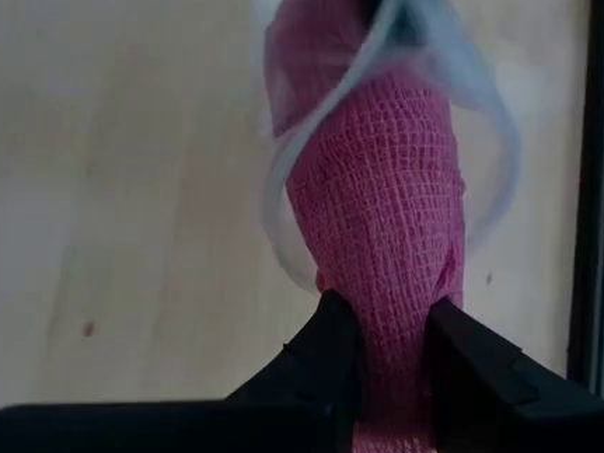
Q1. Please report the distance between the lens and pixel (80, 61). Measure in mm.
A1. 220mm

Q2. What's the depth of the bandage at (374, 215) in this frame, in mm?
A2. 94mm

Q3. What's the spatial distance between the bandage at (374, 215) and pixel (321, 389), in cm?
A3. 4.3cm

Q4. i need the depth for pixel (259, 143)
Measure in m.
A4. 0.251m

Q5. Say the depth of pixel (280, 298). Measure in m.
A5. 0.248m

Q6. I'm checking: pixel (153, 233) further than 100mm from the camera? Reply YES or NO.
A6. YES

